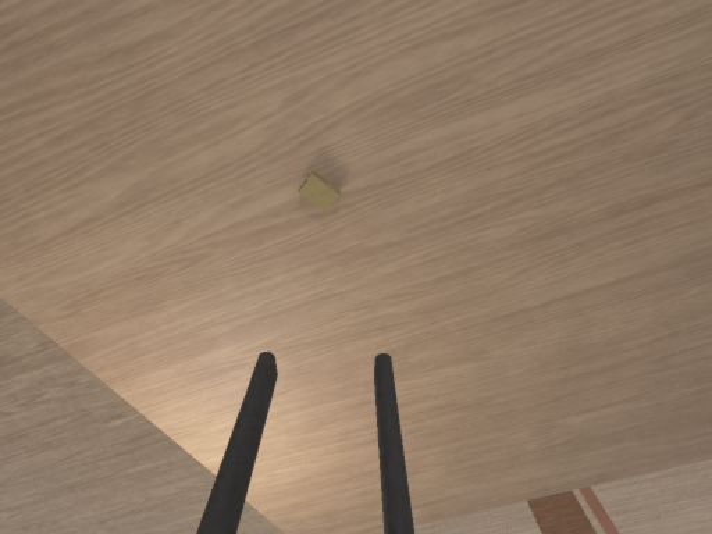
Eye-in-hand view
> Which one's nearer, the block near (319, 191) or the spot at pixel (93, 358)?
block near (319, 191)
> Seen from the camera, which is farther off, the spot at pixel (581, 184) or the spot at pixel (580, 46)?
spot at pixel (581, 184)
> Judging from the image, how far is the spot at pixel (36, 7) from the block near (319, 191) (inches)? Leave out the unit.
9.4
